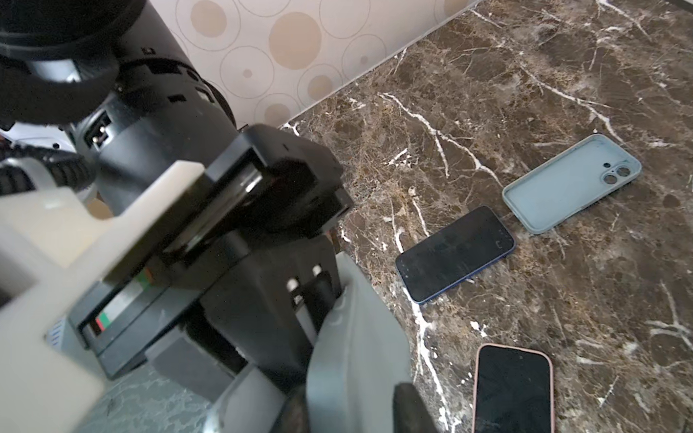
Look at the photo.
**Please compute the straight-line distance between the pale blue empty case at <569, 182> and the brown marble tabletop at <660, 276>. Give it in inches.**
approximately 5.3 in

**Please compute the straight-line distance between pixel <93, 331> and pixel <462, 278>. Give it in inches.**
approximately 15.3 in

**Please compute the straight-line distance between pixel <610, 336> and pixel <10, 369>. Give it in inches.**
approximately 17.8 in

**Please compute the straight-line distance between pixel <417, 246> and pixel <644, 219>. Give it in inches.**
approximately 10.3 in

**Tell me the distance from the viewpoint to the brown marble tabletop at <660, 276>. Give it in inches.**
approximately 14.1 in

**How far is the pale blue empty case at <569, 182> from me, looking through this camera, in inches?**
approximately 17.2 in

